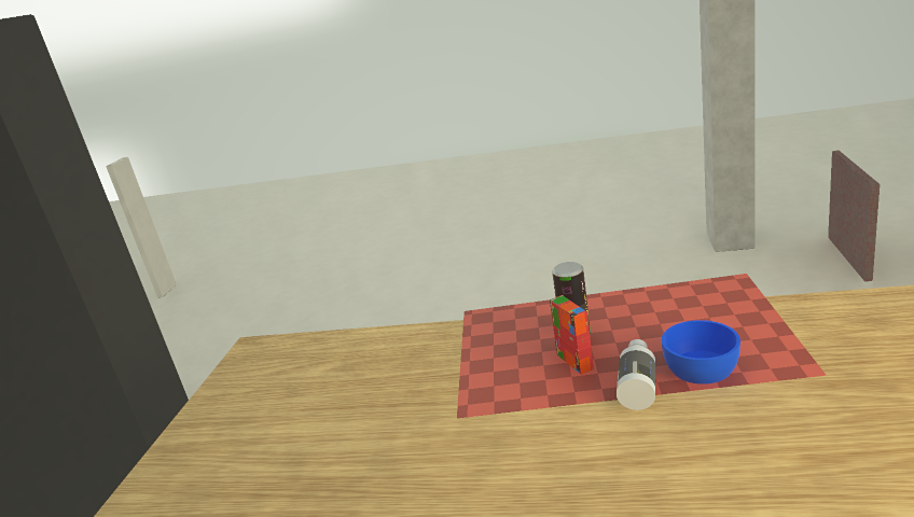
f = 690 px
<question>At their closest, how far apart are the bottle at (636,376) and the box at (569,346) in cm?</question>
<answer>4.6</answer>
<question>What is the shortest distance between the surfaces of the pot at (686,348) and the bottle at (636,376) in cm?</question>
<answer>1.5</answer>
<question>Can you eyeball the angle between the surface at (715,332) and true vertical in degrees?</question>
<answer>5</answer>
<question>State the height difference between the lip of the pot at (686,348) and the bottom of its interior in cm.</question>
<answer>4.8</answer>
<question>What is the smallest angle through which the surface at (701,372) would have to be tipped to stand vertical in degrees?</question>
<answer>9</answer>
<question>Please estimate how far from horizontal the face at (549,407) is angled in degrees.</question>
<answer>1</answer>
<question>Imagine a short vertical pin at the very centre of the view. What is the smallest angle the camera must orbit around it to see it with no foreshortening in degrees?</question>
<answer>24</answer>
